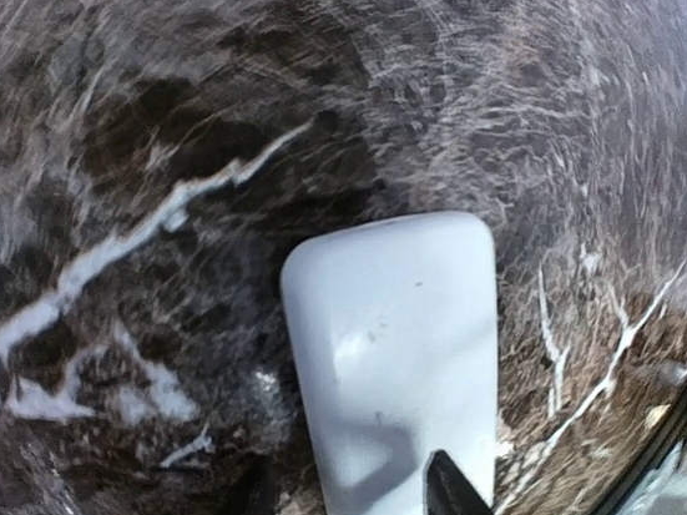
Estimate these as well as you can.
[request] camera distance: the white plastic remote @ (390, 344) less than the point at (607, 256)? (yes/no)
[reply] Yes.
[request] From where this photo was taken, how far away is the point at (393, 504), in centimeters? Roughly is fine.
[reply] About 10 centimeters.
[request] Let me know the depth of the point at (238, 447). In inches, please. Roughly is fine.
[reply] About 4 inches.
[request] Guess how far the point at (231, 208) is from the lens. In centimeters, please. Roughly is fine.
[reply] About 9 centimeters.
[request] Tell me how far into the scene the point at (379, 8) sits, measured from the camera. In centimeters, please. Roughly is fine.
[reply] About 10 centimeters.
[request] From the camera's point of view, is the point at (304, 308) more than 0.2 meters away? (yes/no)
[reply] No.
